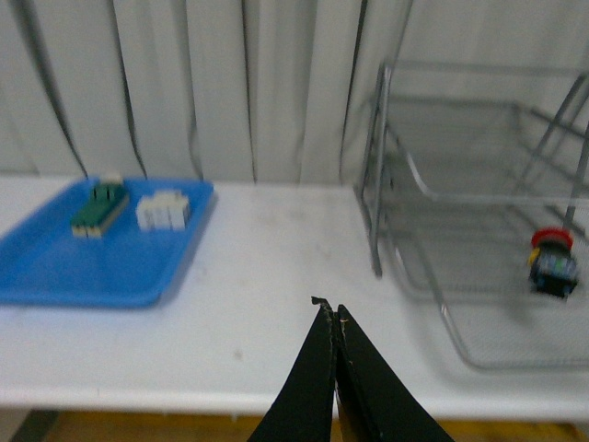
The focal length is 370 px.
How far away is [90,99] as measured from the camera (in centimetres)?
64.7

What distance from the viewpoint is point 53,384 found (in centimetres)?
36.0

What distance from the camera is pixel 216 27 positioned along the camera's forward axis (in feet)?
1.891

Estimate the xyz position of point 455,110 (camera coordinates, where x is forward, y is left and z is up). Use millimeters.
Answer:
(646, -284, 204)

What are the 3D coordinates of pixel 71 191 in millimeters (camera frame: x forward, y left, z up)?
(654, 400, 63)

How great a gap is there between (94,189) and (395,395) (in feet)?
2.190

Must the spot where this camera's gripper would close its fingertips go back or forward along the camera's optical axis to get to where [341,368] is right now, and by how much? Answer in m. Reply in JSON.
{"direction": "back", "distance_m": 0.022}

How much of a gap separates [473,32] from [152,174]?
623mm

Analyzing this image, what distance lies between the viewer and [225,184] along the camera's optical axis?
29.33 inches

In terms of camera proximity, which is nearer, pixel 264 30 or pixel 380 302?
pixel 380 302

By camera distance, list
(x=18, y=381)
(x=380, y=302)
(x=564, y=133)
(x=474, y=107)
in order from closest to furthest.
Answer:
(x=18, y=381) → (x=380, y=302) → (x=564, y=133) → (x=474, y=107)

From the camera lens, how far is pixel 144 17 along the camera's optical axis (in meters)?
0.568

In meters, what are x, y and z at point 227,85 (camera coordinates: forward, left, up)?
(0.629, 0.114, 0.242)

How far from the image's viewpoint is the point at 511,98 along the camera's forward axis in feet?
2.080

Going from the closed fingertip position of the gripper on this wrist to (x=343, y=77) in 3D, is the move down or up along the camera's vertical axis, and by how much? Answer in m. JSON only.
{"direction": "up", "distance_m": 0.271}

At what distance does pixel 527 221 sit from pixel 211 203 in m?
0.563

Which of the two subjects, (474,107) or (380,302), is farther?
(474,107)

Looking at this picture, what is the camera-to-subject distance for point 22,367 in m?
0.374

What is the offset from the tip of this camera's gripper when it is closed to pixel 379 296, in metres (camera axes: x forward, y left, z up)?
(0.377, -0.102, -0.070)

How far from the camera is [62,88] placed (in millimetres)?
637

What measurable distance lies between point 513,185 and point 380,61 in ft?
1.027

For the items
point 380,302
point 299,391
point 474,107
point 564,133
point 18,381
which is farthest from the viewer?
point 474,107

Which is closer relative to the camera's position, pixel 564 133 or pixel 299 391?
pixel 299 391

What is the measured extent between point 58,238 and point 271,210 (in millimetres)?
345

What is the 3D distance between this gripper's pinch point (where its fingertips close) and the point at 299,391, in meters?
0.036

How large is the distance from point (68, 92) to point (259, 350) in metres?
0.568

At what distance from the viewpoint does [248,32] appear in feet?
1.958
